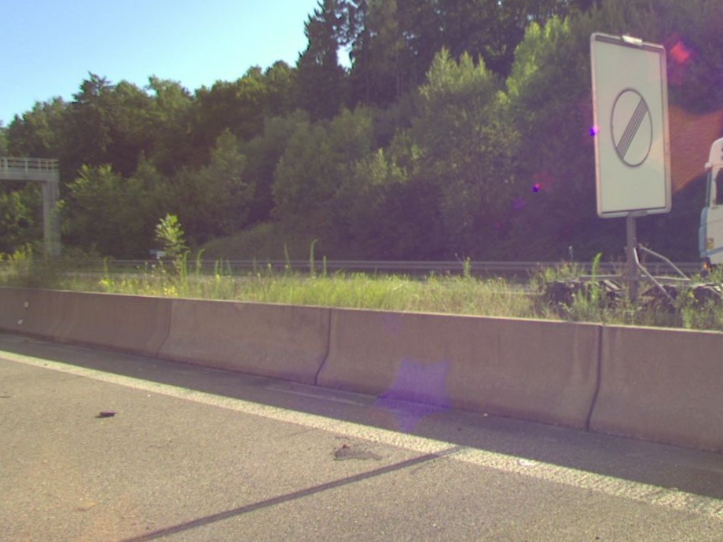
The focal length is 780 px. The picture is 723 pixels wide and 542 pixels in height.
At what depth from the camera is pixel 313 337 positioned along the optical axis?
29.8 ft

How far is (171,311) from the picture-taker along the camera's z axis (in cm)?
1145

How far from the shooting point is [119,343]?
12288 millimetres

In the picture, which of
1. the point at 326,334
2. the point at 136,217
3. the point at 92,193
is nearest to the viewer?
the point at 326,334

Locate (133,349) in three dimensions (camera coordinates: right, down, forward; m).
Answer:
(-3.25, 1.09, 11.95)

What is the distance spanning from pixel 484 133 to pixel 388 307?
32.0 m

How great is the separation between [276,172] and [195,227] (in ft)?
26.8

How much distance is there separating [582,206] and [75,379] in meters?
25.8

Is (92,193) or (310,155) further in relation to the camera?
(92,193)

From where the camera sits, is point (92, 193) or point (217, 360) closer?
point (217, 360)

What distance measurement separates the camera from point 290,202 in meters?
49.1

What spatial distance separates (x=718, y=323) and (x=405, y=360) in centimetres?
312

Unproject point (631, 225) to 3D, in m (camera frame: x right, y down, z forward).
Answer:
(11.00, -1.77, 30.80)

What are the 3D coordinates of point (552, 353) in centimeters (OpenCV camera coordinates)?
(165, 69, 664)

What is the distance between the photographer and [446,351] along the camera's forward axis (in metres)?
7.59

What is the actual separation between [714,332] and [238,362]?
6.01 m

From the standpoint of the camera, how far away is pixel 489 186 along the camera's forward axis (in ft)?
124

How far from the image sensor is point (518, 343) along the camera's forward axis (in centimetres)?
693

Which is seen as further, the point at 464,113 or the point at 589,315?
the point at 464,113

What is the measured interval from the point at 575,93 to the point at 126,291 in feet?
69.3

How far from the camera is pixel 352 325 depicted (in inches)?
339

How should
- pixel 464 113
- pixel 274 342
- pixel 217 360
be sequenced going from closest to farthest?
pixel 274 342
pixel 217 360
pixel 464 113

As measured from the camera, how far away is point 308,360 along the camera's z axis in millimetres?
9063
